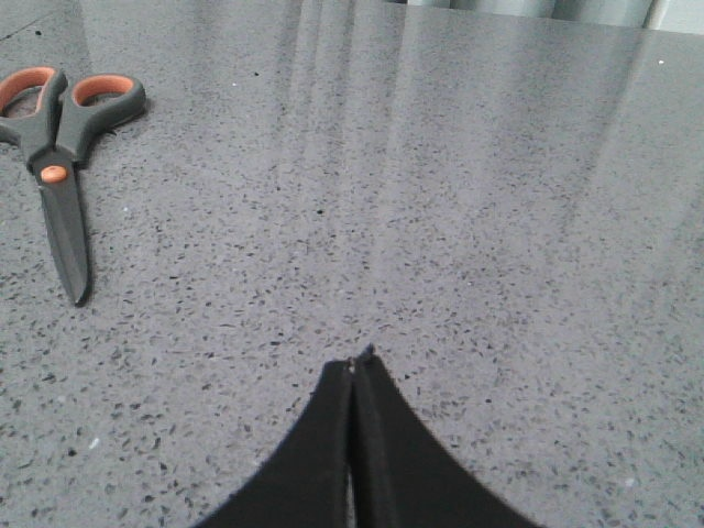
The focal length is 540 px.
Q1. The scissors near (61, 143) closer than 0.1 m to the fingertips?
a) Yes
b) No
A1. b

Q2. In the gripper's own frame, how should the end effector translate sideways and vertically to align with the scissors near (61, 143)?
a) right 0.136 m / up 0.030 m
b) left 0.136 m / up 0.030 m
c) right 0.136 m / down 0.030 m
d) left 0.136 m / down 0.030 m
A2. b

